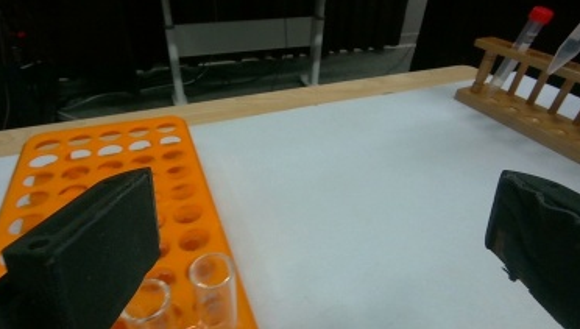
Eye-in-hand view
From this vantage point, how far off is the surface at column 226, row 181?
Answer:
It's about 0.312 metres away.
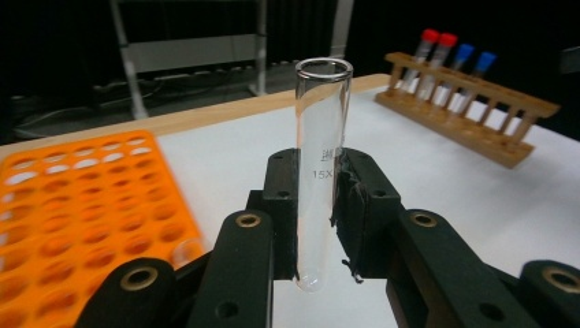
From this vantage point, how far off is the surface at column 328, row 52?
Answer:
It's about 2.743 metres away.
